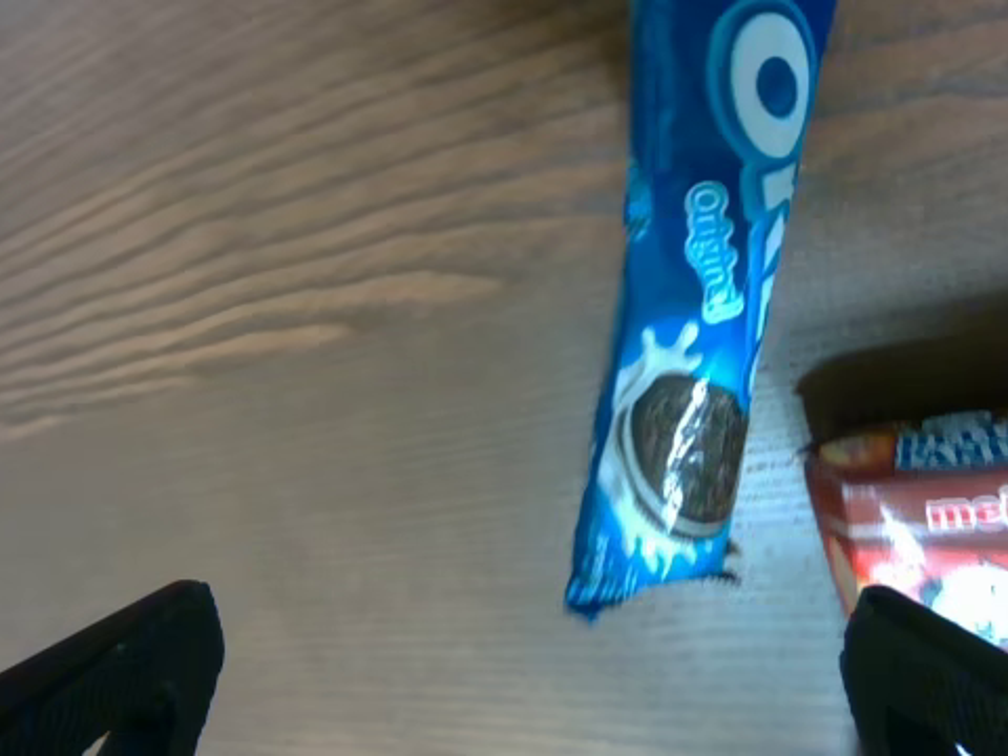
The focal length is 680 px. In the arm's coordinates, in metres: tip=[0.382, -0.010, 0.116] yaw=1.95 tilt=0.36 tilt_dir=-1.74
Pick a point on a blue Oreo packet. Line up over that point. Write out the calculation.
Blue Oreo packet: at (723, 51)
Going straight down, the gripper lands at: (627, 426)
Offset right in the picture ≈ 0.017 m
Offset up in the picture ≈ 0.086 m
Picture right, in the arm's axes = (cos(yaw), sin(yaw)) = (cos(1.95), sin(1.95)) = (-0.370, 0.929)
Picture up, in the arm's axes = (-sin(yaw), cos(yaw)) = (-0.929, -0.370)
Move = offset right × picture right + offset up × picture up = 0.017 × (-0.370, 0.929) + 0.086 × (-0.929, -0.370) = (-0.086, -0.016) m
New position = tip + move = (0.382, -0.010) + (-0.086, -0.016) = (0.296, -0.026) m
Length of the move = √((-0.086)² + (-0.016)²) = 0.087 m
Lined up already (within 0.02 m)? 0.087 ≥ 0.02, so no
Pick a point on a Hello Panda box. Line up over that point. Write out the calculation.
Hello Panda box: at (985, 505)
Going straight down, the gripper lands at: (627, 426)
Offset right in the picture ≈ 0.080 m
Offset up in the picture ≈ -0.007 m
Picture right, in the arm's axes = (cos(yaw), sin(yaw)) = (cos(1.95), sin(1.95)) = (-0.370, 0.929)
Picture up, in the arm's axes = (-sin(yaw), cos(yaw)) = (-0.929, -0.370)
Move = offset right × picture right + offset up × picture up = 0.080 × (-0.370, 0.929) + (-0.007) × (-0.929, -0.370) = (-0.023, 0.077) m
New position = tip + move = (0.382, -0.010) + (-0.023, 0.077) = (0.359, 0.067) m
Length of the move = √((-0.023)² + 0.077²) = 0.080 m
Lined up already (within 0.02 m)? 0.080 ≥ 0.02, so no
